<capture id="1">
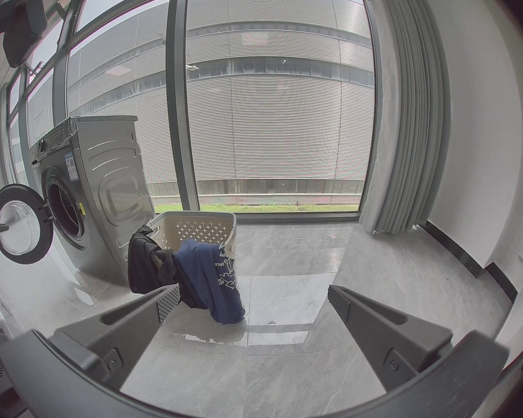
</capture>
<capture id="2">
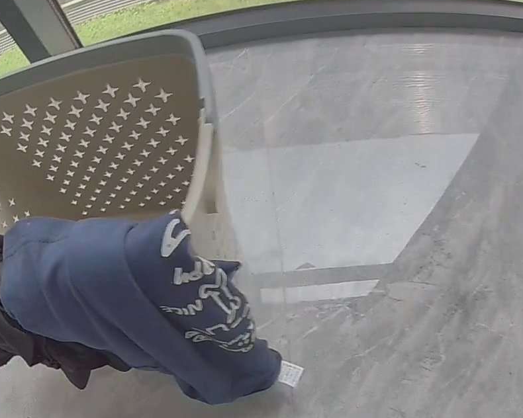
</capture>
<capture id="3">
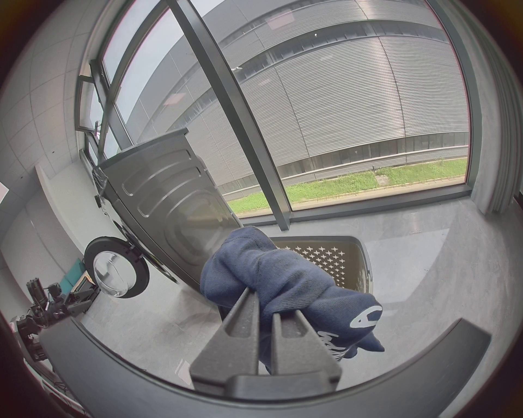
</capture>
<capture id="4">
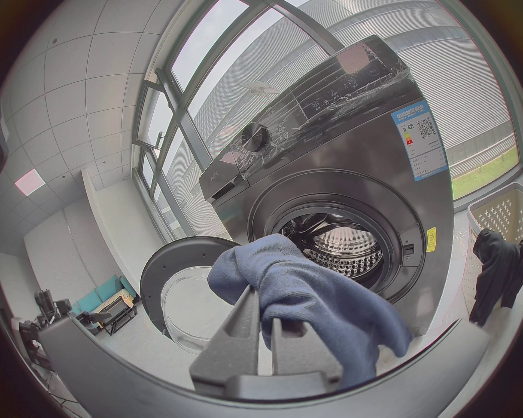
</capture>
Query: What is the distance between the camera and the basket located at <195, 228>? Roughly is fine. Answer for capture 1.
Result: The estimated depth of the basket located at <195, 228> from the camera is 723 mm.
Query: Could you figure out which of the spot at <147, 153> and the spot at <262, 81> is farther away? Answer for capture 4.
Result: Of the spot at <147, 153> and the spot at <262, 81>, the more remote from the camera is the spot at <147, 153>.
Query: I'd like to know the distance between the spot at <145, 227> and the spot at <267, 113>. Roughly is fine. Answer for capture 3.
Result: Between the spot at <145, 227> and the spot at <267, 113>, the distance is 814 mm.
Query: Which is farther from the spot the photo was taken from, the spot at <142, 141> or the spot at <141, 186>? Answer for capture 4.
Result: Checking the spot at <142, 141> against the spot at <141, 186>, the farther from the camera turns out to be the spot at <141, 186>.
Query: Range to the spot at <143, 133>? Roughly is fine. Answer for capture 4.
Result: The spot at <143, 133> has a depth from the camera of 1995 mm.
